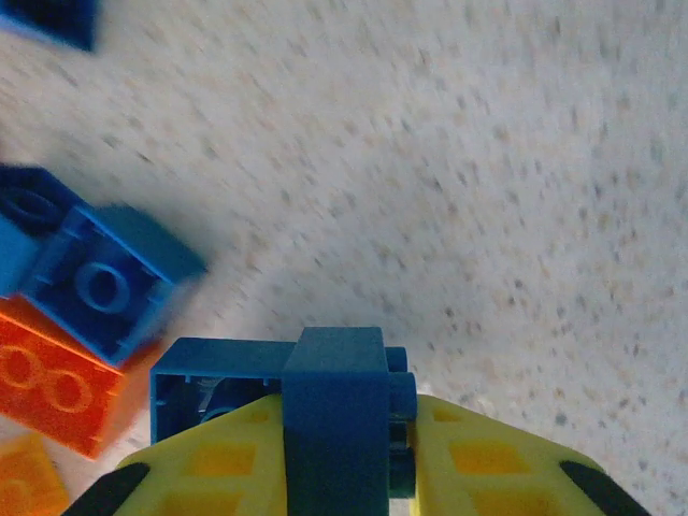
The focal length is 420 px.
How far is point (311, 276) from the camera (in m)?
0.127
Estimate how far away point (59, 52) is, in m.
0.124
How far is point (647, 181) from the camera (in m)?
0.111
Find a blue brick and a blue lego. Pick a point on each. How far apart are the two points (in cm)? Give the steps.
Blue brick: pixel (204, 378), depth: about 10.3 cm
Blue lego: pixel (111, 276), depth: about 11.6 cm
Difference in the image plane: about 3.9 cm
Depth difference = 11.6 - 10.3 = 1.3 cm
Straight-line distance = sqrt(difference in the image plane^2 + depth difference^2) = sqrt(3.9^2 + 1.3^2) = 4.1 cm
